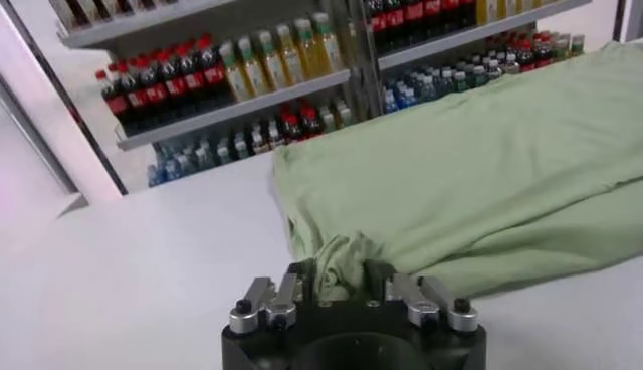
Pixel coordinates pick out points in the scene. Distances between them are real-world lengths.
<question>What distance is there between pixel column 47, row 90 and pixel column 70, row 181?</question>
<answer>Roughly 0.50 metres.</answer>
<question>How far off is pixel column 200, row 118 from whoever took this picture?</question>
<answer>About 1.20 metres.</answer>
<question>Need to know the nearer one: pixel column 433, row 39 or pixel column 587, row 295.</question>
<answer>Looks like pixel column 587, row 295.</answer>
<question>Pixel column 244, row 136 or pixel column 51, row 143, farther from camera?</question>
<answer>Pixel column 51, row 143 is the more distant one.</answer>
<question>Depth estimate for pixel column 70, row 181, please.</question>
<answer>1.91 metres, roughly.</answer>
<question>Calculate the distance from pixel column 244, row 136 to pixel column 587, row 295.</question>
<answer>That's roughly 1.33 metres.</answer>
<question>I'd like the distance from the camera to pixel column 47, row 90.</question>
<answer>Somewhere near 1.73 metres.</answer>
<question>Tell me the distance between pixel column 200, row 118 and pixel column 433, row 39.</question>
<answer>It comes to 0.91 metres.</answer>
